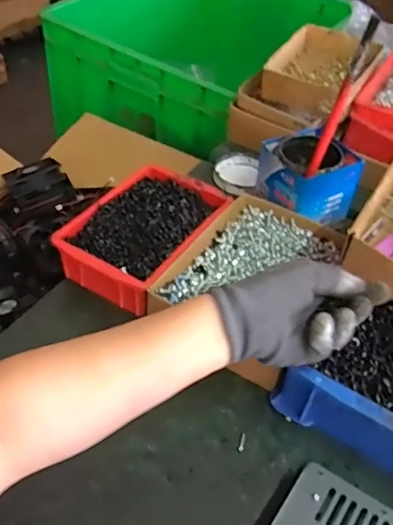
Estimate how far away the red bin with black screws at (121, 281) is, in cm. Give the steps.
Edges: (175, 172), (86, 290)
True size ≈ 17.7 cm
Apparent size = sqrt((175 - 86)^2 + (290 - 172)^2) = 148 px
Focal length ≈ 520 px
Distance = focal length * true size / apparent size = 520 * 17.7 / 148 = 62.2 cm
